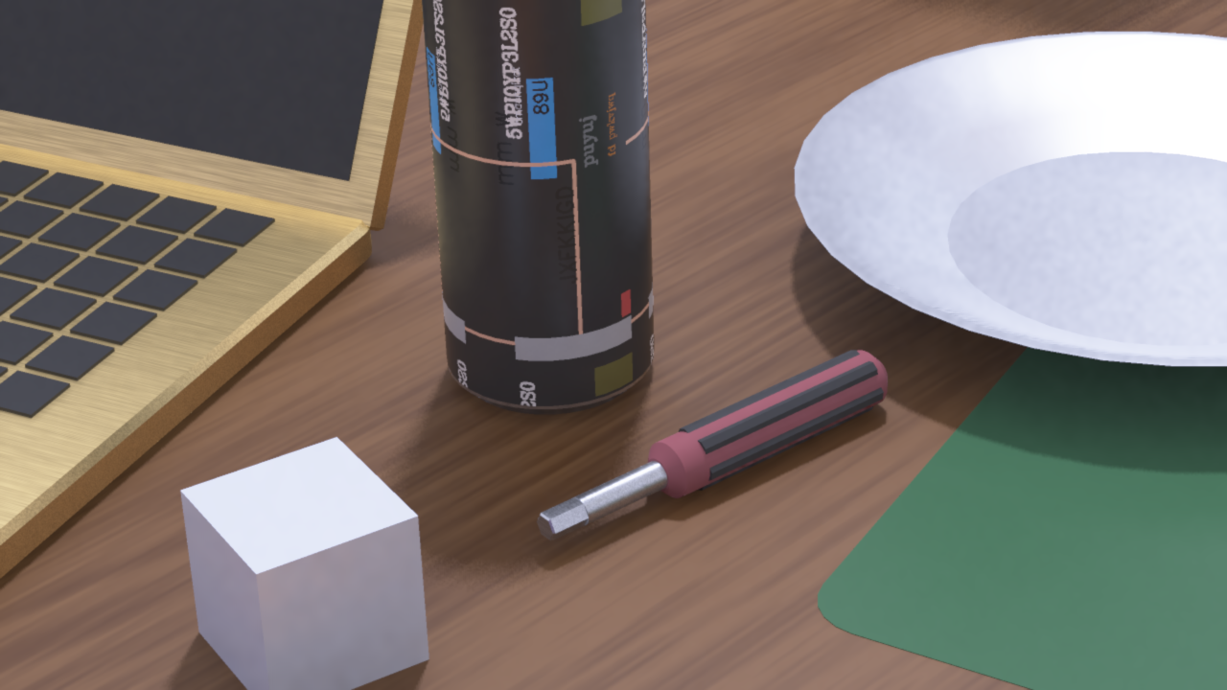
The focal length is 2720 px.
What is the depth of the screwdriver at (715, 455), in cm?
62.8
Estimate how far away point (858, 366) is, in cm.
66.8
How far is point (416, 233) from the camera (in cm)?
76.5
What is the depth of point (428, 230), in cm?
76.7
